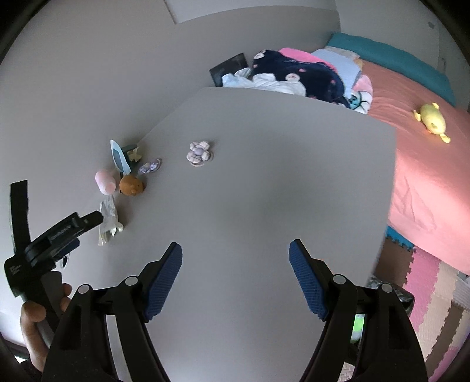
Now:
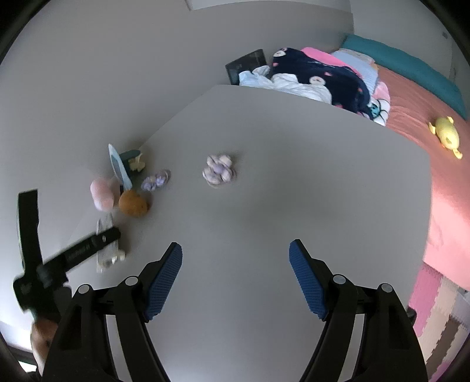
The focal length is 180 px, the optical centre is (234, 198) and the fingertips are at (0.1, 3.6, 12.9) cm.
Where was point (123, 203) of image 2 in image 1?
[122, 184]
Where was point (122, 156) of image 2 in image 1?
[122, 149]
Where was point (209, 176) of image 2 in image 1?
[192, 158]
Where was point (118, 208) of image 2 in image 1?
[118, 190]
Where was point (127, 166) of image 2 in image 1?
[127, 157]
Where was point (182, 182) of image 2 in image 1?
[173, 167]
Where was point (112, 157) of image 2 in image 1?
[114, 150]
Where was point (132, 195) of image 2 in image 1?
[130, 178]
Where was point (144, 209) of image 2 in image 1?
[140, 188]
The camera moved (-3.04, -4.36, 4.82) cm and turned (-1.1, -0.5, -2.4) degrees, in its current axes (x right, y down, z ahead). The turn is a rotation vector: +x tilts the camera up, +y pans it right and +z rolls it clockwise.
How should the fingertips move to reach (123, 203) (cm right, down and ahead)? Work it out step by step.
Same point in image 1: (122, 184)
Lens distortion: too large to triangulate
Depth by eye ≈ 21.2 cm
Right of the camera ≈ -15.2 cm
Down from the camera ≈ 0.7 cm
Offset = (right, down, depth) - fingertips = (-15.2, 0.7, 21.2) - (0.1, 3.6, 12.9) = (-15.3, -2.9, 8.3) cm
Between the fingers? no
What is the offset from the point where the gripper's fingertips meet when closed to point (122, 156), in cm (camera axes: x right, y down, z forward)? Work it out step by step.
Same point in image 1: (122, 149)
Lens distortion: too large to triangulate
Depth by eye ≈ 24.9 cm
Right of the camera ≈ -18.5 cm
Down from the camera ≈ -6.9 cm
Offset = (right, down, depth) - fingertips = (-18.5, -6.9, 24.9) - (0.1, 3.6, 12.9) = (-18.6, -10.5, 12.0) cm
Between the fingers? no
